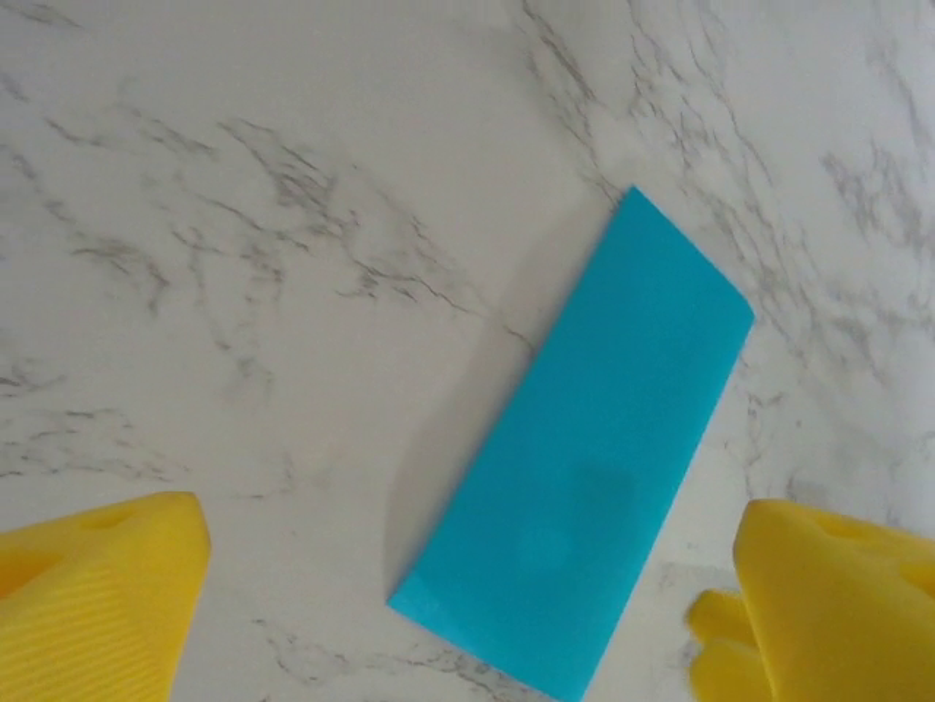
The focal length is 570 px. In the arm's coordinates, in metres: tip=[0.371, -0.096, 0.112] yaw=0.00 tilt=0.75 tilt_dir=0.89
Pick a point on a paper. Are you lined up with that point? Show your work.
Paper: at (586, 454)
Going straight down, the gripper lands at: (312, 452)
Offset right in the picture ≈ 0.111 m
Offset up in the picture ≈ -0.007 m
Picture right, in the arm's axes = (cos(yaw), sin(yaw)) = (cos(0.00), sin(0.00)) = (1.000, 0.000)
Picture up, in the arm's axes = (-sin(yaw), cos(yaw)) = (0.000, 1.000)
Move = offset right * picture right + offset up * picture up = 0.111 * (1.000, 0.000) + (-0.007) * (0.000, 1.000) = (0.111, -0.007) m
Target = tip + move = (0.371, -0.096) + (0.111, -0.007) = (0.482, -0.103) m
Length of the move = sqrt(0.111^2 + (-0.007)^2) = 0.111 m
Lined up (within 0.02 m)? 0.111 >= 0.02, so no
